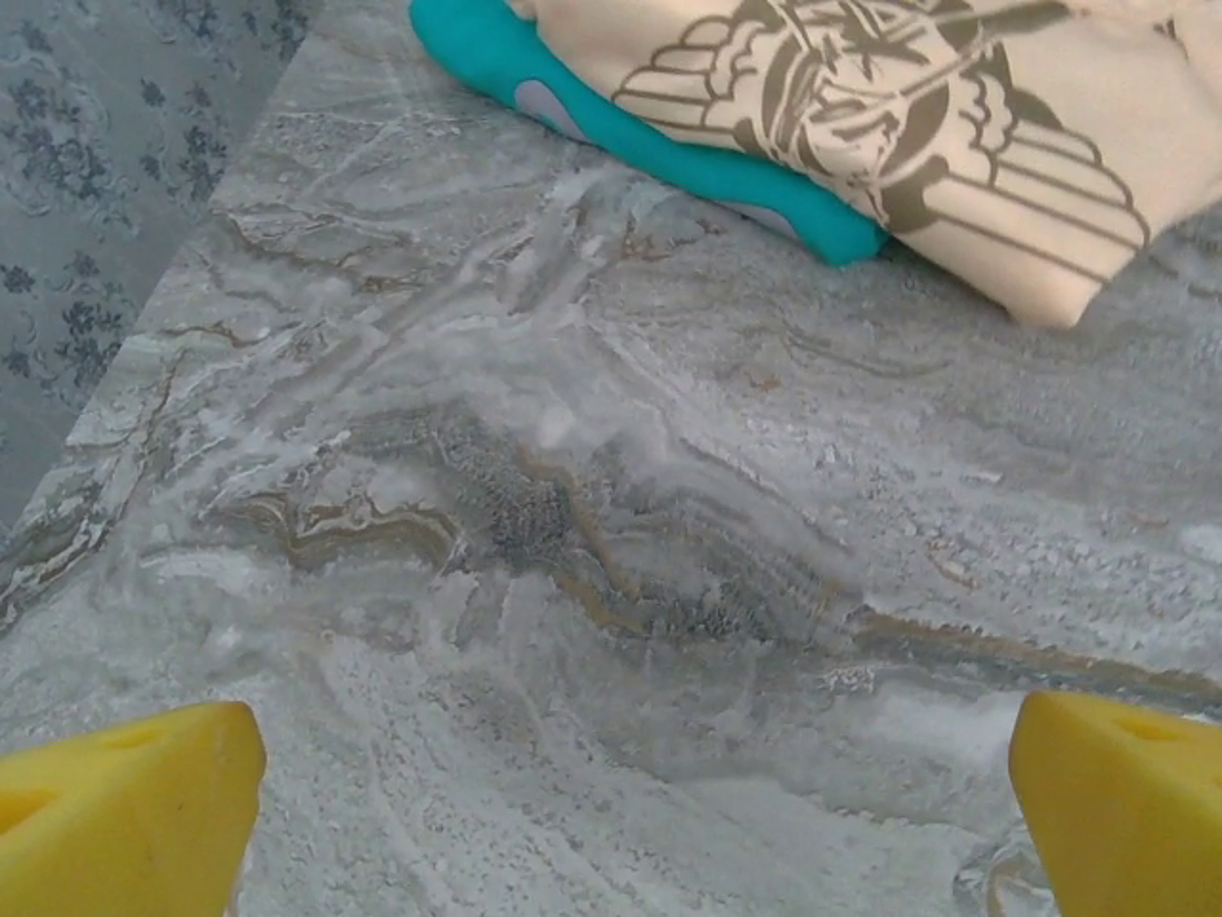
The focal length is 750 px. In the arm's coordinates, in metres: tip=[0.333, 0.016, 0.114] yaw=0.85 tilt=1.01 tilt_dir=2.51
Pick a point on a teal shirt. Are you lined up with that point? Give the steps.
Teal shirt: at (631, 115)
Where the gripper would land if it went straight down: (689, 827)
Offset right in the image ≈ -0.007 m
Offset up in the image ≈ 0.220 m
Image right, in the arm's axes = (cos(yaw), sin(yaw)) = (cos(0.85), sin(0.85)) = (0.660, 0.751)
Image up, in the arm's axes = (-sin(yaw), cos(yaw)) = (-0.751, 0.660)
Move = offset right × image right + offset up × image up = -0.007 × (0.660, 0.751) + 0.220 × (-0.751, 0.660) = (-0.170, 0.140) m
Goal = tip + move = (0.333, 0.016) + (-0.170, 0.140) = (0.163, 0.156) m
Distance to move = √((-0.170)² + 0.140²) = 0.220 m
Lined up (within 0.02 m)? 0.220 ≥ 0.02, so no
